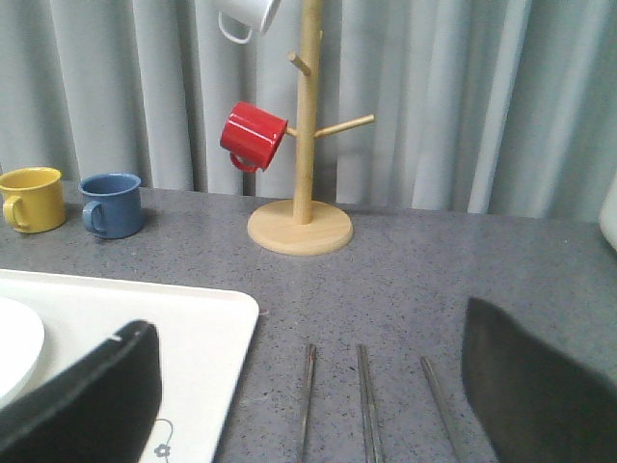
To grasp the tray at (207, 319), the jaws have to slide left.
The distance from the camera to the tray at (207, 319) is 49 cm.
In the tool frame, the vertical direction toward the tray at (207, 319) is down.
